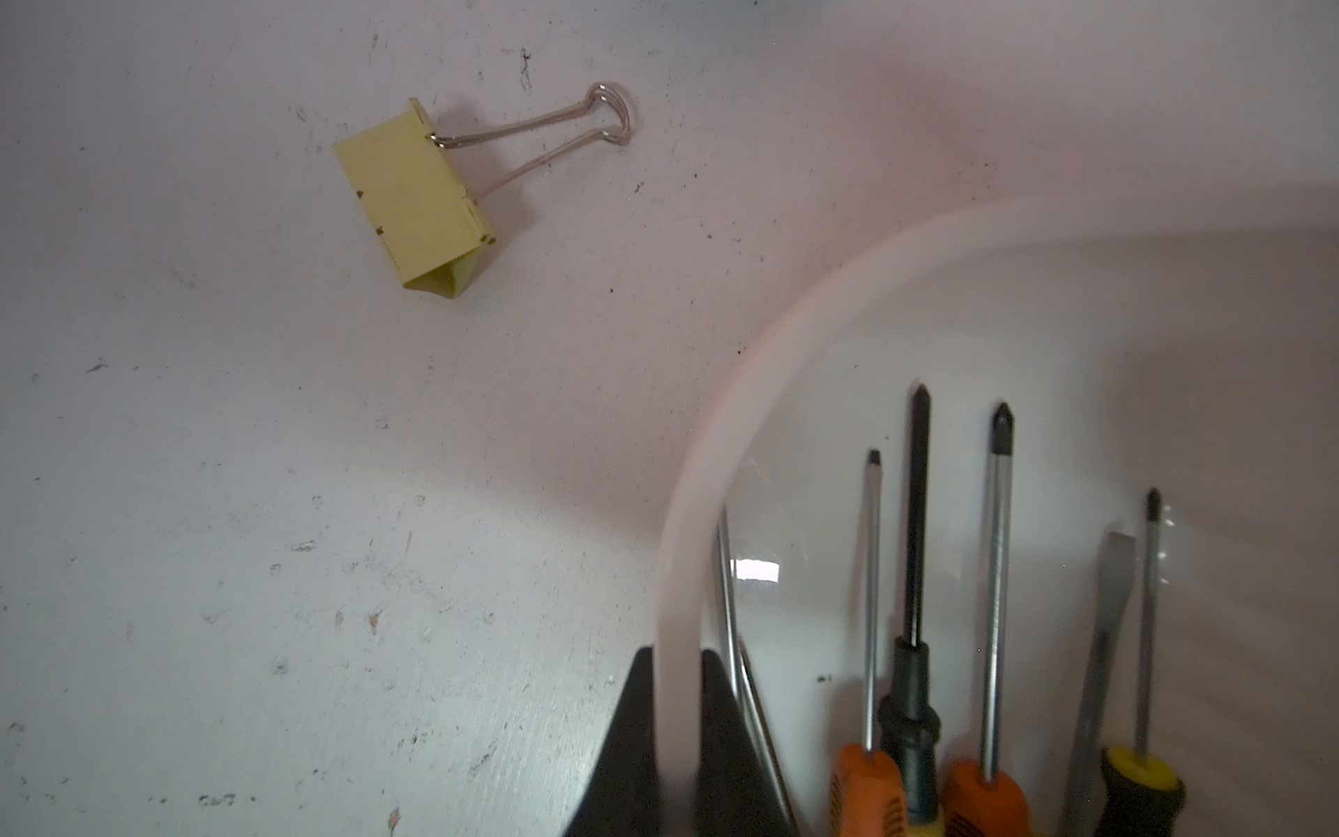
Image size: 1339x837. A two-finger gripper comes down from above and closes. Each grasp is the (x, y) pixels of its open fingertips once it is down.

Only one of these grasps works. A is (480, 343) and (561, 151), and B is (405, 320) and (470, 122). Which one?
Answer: B

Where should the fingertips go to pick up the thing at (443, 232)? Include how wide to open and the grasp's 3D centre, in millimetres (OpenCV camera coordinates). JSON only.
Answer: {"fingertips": [[369, 257], [504, 180]], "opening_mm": 54, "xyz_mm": [-84, -65, 168]}

